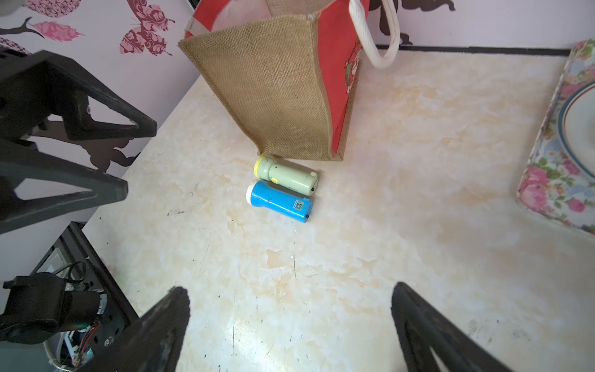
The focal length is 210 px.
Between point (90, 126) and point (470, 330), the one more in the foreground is point (90, 126).
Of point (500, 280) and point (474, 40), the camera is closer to point (500, 280).
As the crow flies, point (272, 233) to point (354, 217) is 14.6 cm.
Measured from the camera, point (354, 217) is 34.2 cm away.
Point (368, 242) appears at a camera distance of 31.9 cm.
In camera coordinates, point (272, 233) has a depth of 37.8 cm.
